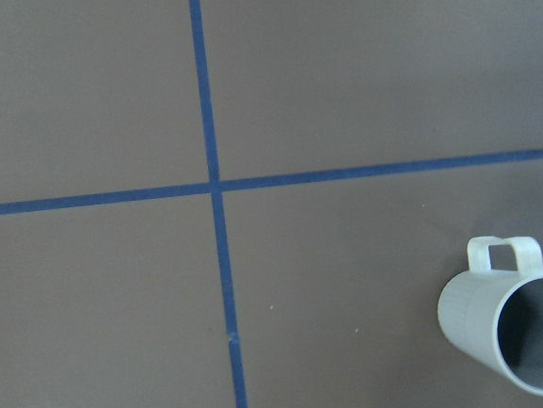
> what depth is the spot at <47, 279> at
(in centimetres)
The depth is 37.8 cm.
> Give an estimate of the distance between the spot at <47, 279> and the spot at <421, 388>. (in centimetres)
My estimate is 34.3 cm.
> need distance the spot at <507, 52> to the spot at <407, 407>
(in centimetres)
It comes to 33.7 cm.
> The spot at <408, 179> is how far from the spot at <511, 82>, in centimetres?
That's roughly 13.4 cm.
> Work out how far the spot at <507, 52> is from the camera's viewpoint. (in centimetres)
The depth is 41.3 cm.
